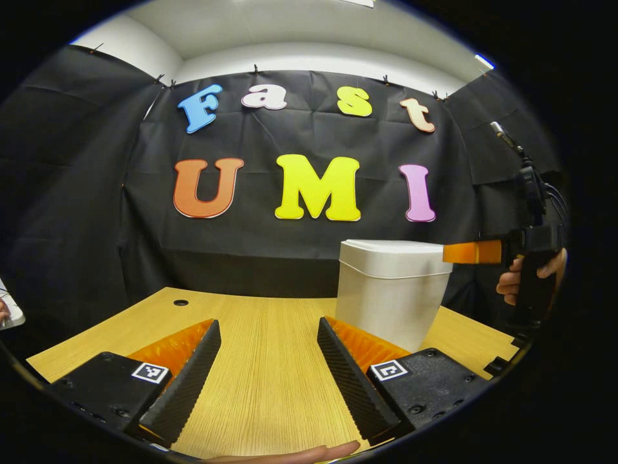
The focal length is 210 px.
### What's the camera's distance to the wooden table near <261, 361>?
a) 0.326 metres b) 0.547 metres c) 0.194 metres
a

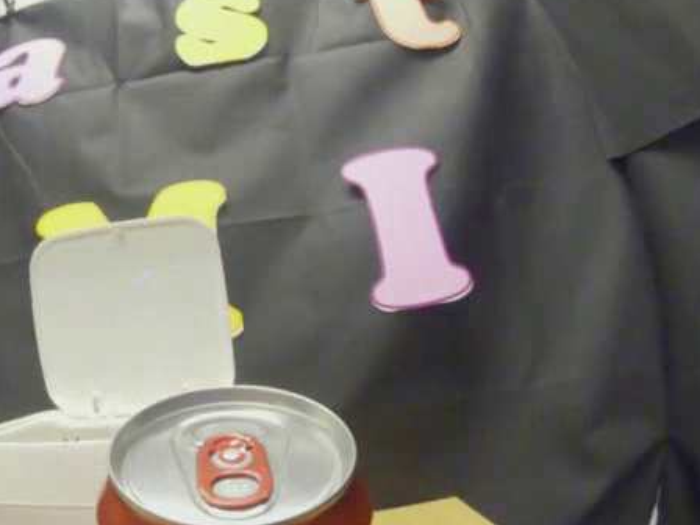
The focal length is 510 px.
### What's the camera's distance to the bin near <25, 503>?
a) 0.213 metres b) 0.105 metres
a

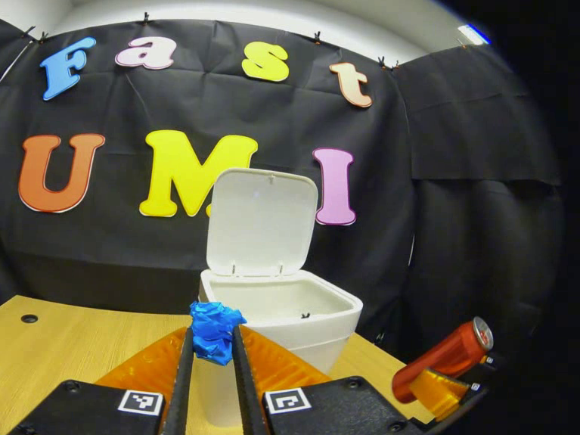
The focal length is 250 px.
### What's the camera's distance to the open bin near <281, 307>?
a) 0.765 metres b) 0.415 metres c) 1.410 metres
b

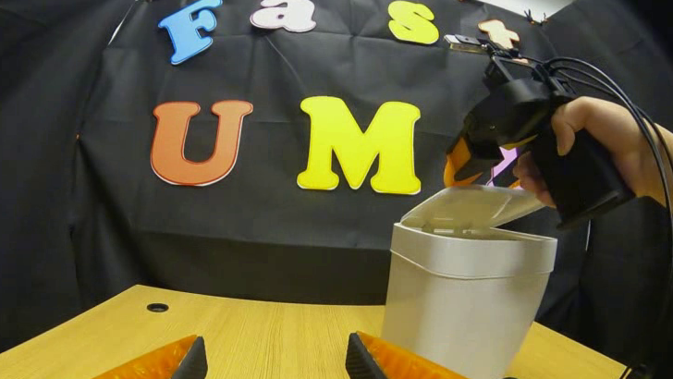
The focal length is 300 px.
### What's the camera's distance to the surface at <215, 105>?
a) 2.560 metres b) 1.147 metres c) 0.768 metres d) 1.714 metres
c

